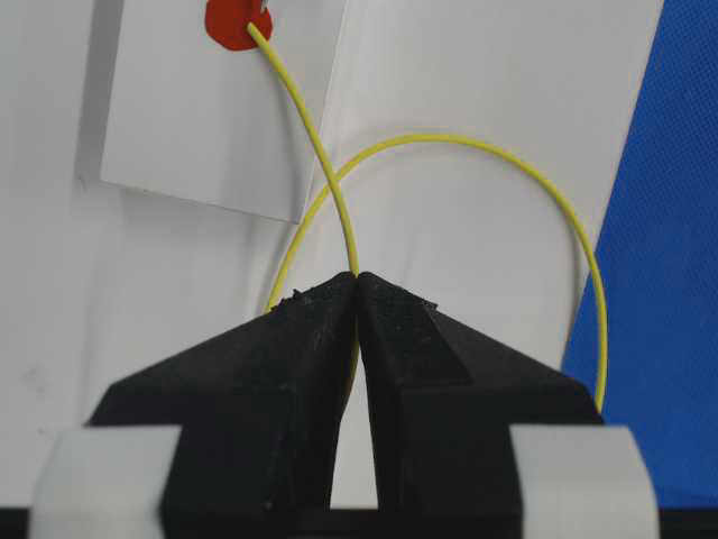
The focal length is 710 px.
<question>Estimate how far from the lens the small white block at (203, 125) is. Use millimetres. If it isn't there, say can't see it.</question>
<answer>roughly 184 mm</answer>
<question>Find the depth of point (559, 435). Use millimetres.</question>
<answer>roughly 70 mm</answer>
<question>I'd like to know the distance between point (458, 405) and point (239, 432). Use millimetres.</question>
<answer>roughly 23 mm</answer>
